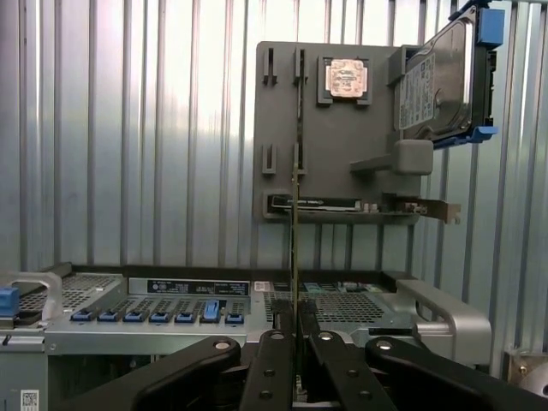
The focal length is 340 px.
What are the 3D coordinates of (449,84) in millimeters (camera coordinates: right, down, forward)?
(154, -110, 292)

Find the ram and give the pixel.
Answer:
(295, 258)

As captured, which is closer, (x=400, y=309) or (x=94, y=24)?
(x=400, y=309)

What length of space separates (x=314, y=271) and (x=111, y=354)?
0.777 feet

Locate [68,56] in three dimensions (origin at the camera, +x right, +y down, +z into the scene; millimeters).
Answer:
(-242, -182, 395)

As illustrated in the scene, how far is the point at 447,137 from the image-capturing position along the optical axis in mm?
301

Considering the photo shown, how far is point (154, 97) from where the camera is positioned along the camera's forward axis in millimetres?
403

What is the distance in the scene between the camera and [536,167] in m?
0.438

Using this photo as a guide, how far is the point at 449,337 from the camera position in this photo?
0.265 metres

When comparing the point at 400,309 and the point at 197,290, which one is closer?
the point at 400,309

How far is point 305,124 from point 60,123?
0.958 feet

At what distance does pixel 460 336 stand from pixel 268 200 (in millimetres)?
219

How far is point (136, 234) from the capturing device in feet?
1.338

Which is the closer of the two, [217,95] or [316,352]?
[316,352]

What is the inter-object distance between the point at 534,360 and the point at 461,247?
0.604 ft

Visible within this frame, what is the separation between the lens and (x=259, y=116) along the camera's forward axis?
40.3 centimetres

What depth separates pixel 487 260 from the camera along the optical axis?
1.437 feet

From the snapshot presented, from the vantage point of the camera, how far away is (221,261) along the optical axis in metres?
0.415
